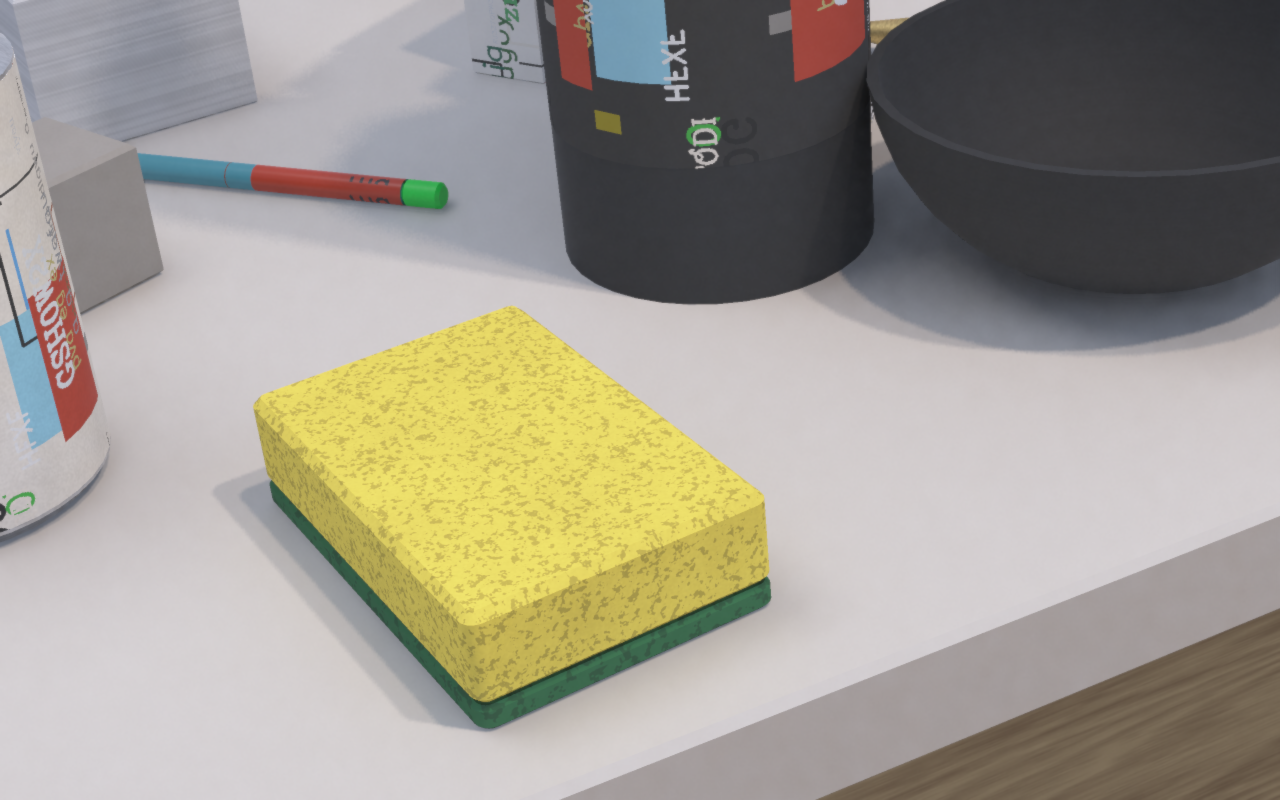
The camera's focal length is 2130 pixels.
What's the depth to point 483,15? 0.710 m.
Next, the distance between point 1215,638 and the pen near 294,181. 0.925 m.
Need depth of the sponge near 513,511 from the camera. 0.440 m.
I'd like the distance from the camera to the bowl near 1092,117. 0.614 m.
Identify whichever of point 31,403 and point 42,11 lies farther from the camera. Point 42,11.
The pen near 294,181 — depth? 0.648 m.
Which one is farther, camera-wise: point 1215,638 or point 129,212? Point 1215,638.
